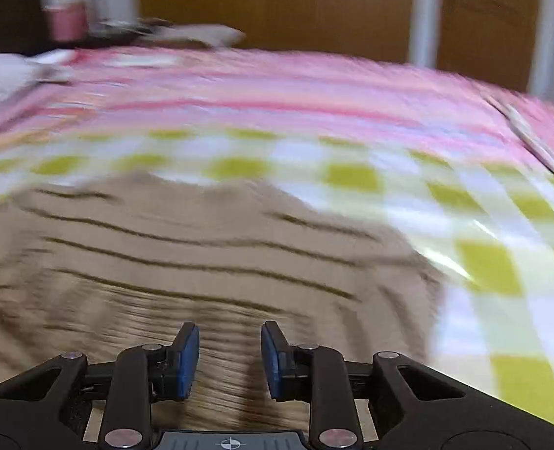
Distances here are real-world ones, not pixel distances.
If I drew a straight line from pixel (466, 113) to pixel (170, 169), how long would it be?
~23.0 inches

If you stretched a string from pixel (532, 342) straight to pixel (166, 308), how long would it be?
~9.8 inches

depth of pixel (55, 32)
~43.8 inches

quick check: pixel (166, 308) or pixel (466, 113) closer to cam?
pixel (166, 308)

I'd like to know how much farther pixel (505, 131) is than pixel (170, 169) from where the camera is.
~8.3 inches

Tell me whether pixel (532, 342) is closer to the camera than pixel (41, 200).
yes

